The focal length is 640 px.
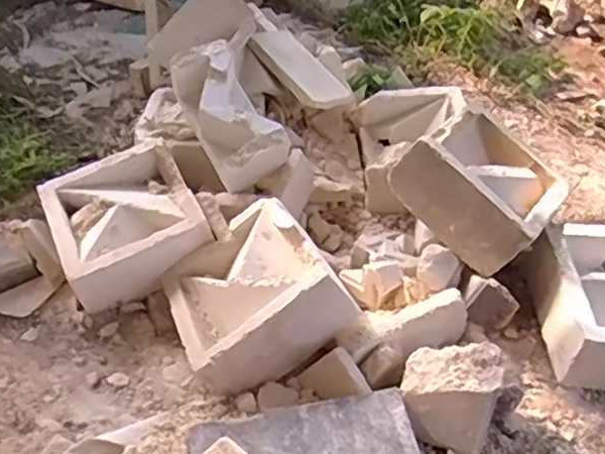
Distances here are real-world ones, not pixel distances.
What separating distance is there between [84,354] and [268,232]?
0.30 m

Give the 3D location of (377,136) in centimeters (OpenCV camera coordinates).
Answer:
(13.6, -16.3, 116.3)

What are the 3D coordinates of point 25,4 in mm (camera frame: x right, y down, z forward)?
(-698, -561, 1609)

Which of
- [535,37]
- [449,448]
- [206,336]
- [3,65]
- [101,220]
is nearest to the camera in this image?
[449,448]

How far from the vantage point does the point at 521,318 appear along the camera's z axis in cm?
91.7

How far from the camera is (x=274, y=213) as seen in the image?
2.842 feet

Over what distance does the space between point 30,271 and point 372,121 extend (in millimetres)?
627

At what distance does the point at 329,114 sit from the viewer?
3.882 feet

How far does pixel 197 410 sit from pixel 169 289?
0.18 metres

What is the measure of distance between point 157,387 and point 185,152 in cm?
39.5

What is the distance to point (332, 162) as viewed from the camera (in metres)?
1.12

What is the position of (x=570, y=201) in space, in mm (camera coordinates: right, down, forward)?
(443, -43, 1069)

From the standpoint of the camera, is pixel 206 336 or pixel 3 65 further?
pixel 3 65

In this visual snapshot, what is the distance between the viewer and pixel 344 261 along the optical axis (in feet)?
3.03

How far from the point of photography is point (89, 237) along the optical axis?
898 millimetres

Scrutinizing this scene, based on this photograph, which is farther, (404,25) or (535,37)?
(535,37)

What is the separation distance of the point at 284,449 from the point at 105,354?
0.31 metres

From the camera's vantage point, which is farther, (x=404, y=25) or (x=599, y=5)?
(x=599, y=5)

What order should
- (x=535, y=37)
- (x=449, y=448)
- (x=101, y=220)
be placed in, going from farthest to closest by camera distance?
1. (x=535, y=37)
2. (x=101, y=220)
3. (x=449, y=448)

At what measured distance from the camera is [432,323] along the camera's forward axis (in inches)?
31.97

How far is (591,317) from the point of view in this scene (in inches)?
30.86

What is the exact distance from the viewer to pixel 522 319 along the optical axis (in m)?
0.92

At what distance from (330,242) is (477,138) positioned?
27.4 centimetres
